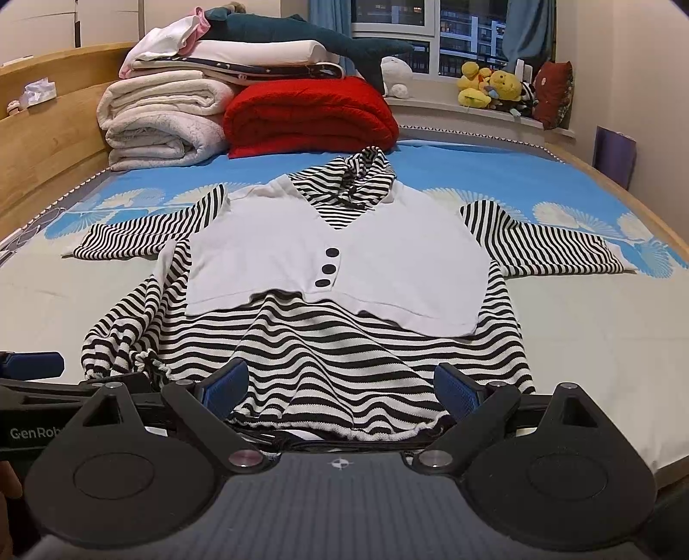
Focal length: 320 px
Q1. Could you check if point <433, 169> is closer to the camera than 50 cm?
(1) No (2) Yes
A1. (1) No

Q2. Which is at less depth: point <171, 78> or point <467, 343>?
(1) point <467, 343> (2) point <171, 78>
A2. (1) point <467, 343>

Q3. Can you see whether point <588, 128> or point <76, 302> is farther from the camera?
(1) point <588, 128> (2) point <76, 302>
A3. (1) point <588, 128>

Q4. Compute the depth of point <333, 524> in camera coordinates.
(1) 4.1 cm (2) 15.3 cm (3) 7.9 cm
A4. (1) 4.1 cm

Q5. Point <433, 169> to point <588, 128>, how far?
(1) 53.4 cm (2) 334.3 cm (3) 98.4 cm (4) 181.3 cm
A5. (3) 98.4 cm

